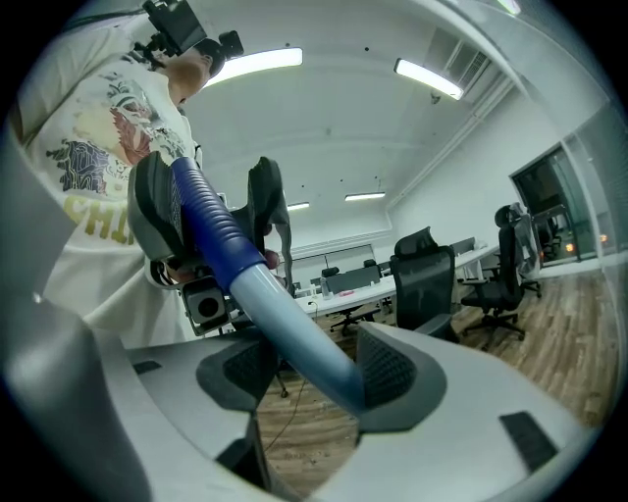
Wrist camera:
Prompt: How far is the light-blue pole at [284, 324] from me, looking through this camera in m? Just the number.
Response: 0.08

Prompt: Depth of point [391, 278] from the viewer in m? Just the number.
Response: 2.13

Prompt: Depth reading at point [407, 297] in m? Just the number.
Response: 1.02

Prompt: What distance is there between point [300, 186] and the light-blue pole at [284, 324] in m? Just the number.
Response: 4.44

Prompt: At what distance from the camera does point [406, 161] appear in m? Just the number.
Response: 3.37

